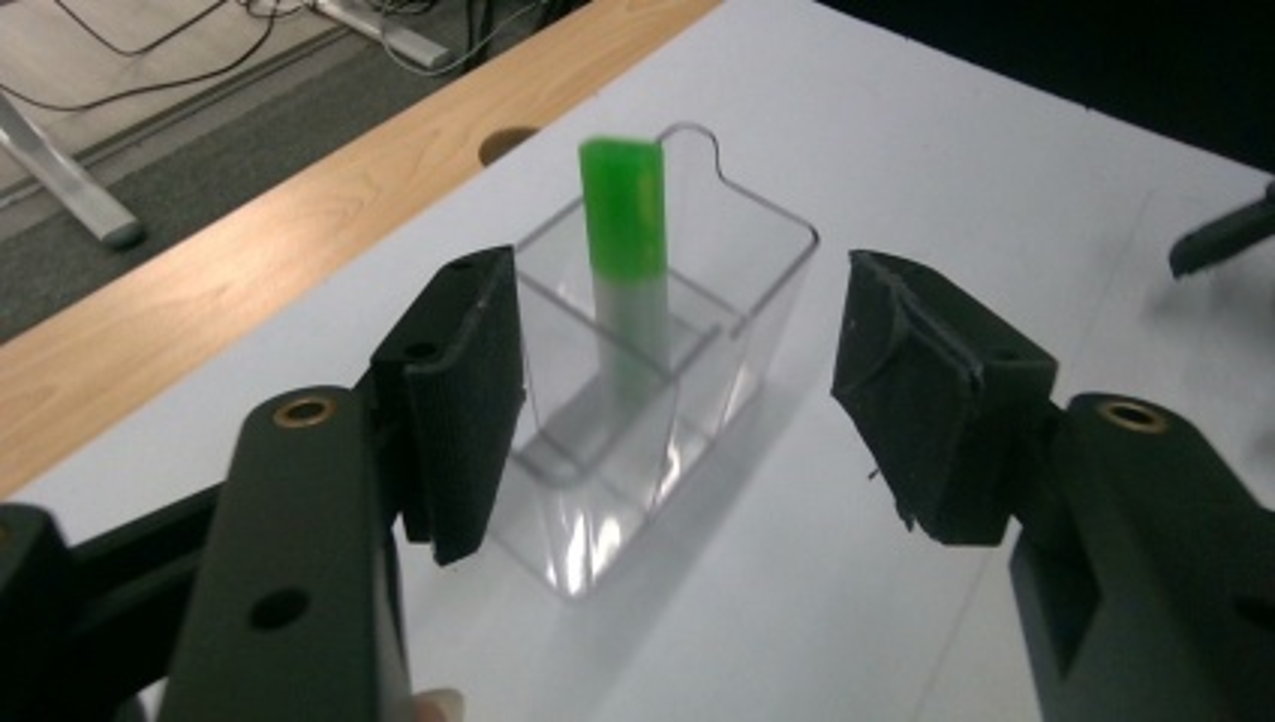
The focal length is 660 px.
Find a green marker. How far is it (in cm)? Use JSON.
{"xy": [620, 163], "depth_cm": 18.1}
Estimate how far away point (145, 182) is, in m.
1.247
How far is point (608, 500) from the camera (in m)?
0.199
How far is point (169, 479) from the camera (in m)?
0.249
